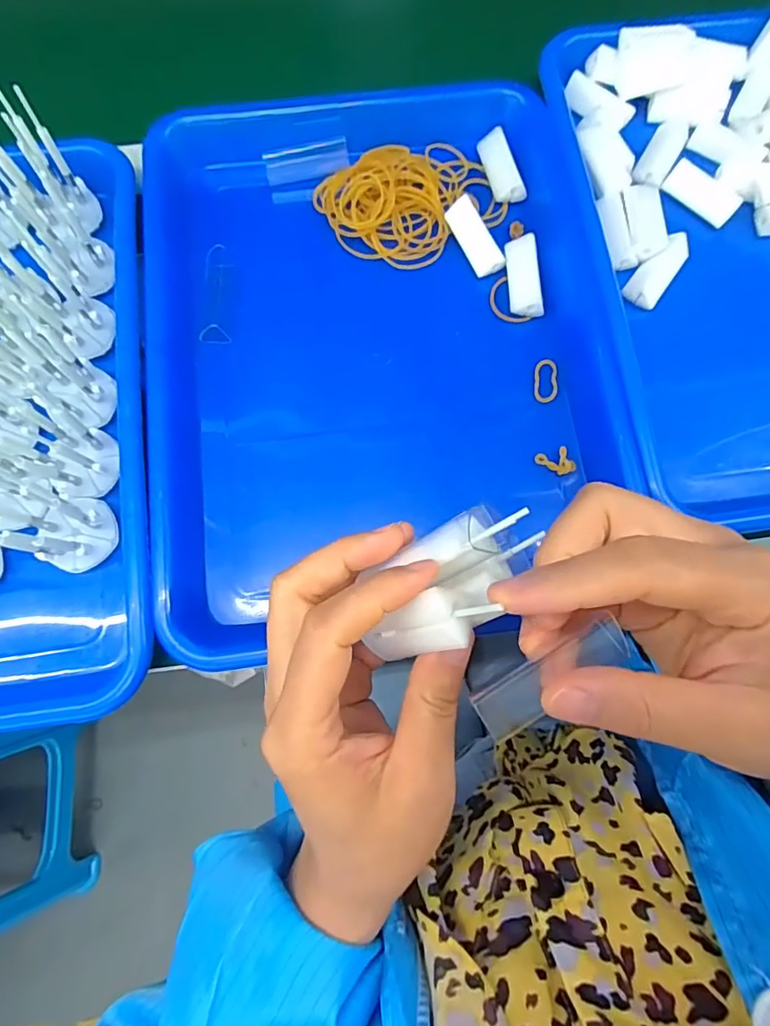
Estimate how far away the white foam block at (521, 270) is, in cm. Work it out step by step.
Opposite edges: (521, 235), (528, 318)
Actual size: about 5.0 cm
Size in the image = sqrt((528 - 521)^2 + (318 - 235)^2) = 83 px
Focal length: about 520 px
Depth = focal length * actual size / size in the image = 520 * 5.0 / 83 = 31.3 cm
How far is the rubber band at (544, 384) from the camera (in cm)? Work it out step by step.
Opposite edges: (546, 359), (545, 404)
Actual size: about 2.6 cm
Size in the image = sqrt((546 - 545)^2 + (404 - 359)^2) = 45 px
Depth = focal length * actual size / size in the image = 520 * 2.6 / 45 = 30.0 cm
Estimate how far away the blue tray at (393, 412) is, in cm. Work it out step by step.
Opposite edges: (256, 104), (256, 668)
Actual size: about 32.2 cm
Size in the image = 668 - 104 = 564 px
Depth = focal length * actual size / size in the image = 520 * 32.2 / 564 = 29.7 cm
